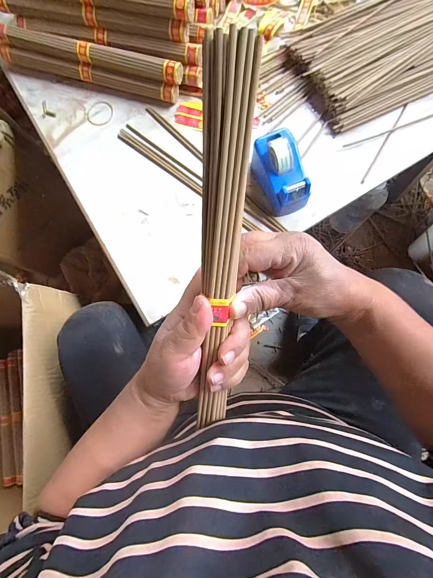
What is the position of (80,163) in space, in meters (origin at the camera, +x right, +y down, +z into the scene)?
(-0.220, -0.200, 0.465)

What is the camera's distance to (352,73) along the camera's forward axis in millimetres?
431

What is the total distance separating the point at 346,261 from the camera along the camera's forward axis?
2.691ft

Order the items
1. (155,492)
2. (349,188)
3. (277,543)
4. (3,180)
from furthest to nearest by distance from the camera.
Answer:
(3,180), (349,188), (155,492), (277,543)

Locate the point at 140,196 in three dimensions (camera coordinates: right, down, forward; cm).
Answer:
(-11.9, -14.2, 44.5)

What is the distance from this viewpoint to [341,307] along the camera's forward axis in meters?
0.217

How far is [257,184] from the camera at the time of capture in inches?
17.06

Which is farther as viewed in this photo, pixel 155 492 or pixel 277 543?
pixel 155 492

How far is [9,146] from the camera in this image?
567 mm

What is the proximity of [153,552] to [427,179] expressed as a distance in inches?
42.20

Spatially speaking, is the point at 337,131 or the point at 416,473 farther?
the point at 337,131

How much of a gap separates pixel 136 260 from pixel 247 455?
31.8 cm

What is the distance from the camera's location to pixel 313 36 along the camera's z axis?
0.454 m

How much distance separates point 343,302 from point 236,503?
16.0 cm

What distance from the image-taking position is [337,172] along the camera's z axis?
17.17 inches

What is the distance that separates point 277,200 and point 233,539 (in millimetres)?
369

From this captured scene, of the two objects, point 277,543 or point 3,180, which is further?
point 3,180

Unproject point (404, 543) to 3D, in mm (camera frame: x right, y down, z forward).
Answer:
(97, 131, 136)

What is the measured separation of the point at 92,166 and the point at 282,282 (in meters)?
0.398

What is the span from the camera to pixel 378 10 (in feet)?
1.485

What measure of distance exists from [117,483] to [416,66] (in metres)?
0.639

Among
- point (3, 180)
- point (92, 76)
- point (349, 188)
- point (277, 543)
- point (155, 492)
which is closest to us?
point (277, 543)

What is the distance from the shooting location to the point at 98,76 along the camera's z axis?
0.479 metres
